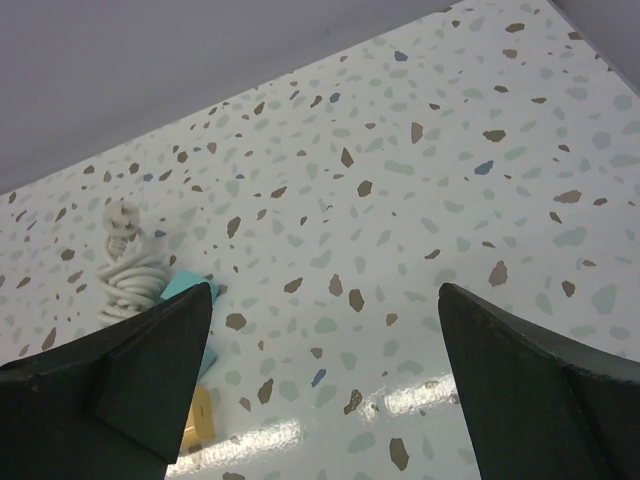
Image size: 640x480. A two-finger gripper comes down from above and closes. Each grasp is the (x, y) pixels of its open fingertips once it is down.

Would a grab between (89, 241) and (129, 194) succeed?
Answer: No

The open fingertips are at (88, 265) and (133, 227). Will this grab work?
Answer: No

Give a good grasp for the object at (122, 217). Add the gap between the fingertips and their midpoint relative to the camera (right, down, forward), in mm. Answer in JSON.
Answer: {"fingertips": [[116, 252], [153, 207]], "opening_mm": 57, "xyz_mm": [-194, -17, 393]}

